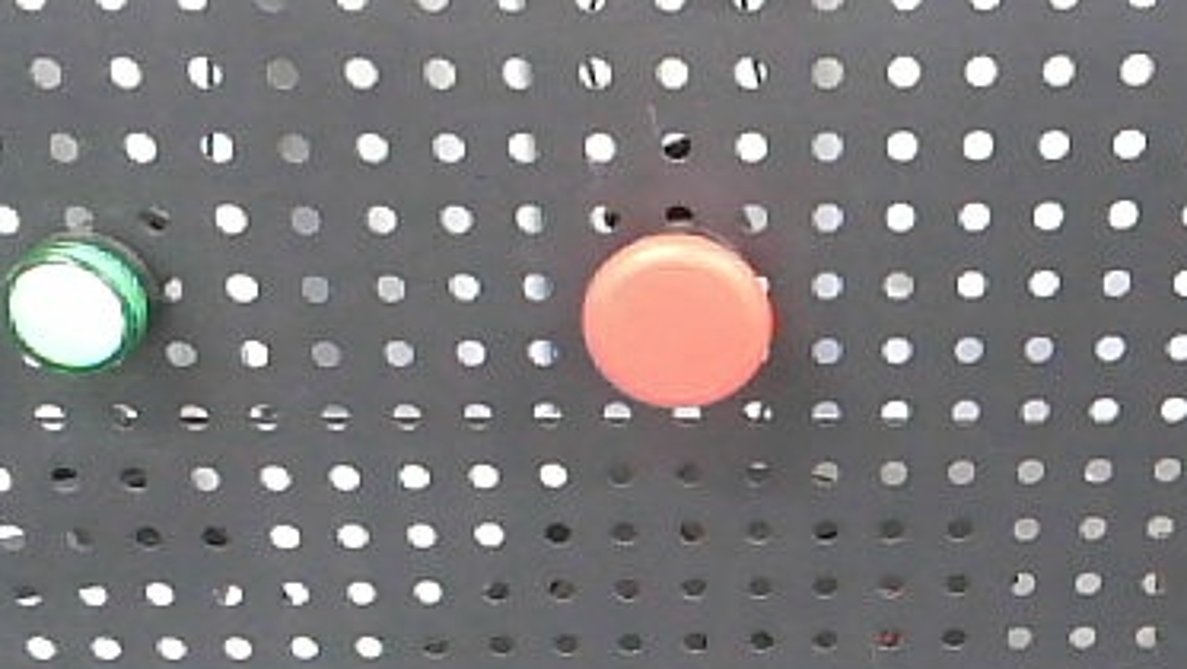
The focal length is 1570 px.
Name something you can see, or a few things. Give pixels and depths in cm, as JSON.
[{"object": "green illuminated push button", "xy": [71, 307], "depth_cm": 32.9}, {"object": "black perforated pegboard panel", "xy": [558, 402], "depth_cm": 35.3}]
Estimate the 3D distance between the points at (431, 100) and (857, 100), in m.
0.088
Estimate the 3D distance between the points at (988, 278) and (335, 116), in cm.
14.1
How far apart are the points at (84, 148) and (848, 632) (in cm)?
20.2
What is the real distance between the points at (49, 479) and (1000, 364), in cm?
22.1
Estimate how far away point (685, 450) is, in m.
0.360
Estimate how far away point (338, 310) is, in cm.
34.1
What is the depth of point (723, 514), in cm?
36.7
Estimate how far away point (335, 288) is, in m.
0.339
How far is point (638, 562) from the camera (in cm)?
37.2
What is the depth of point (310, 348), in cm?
34.5
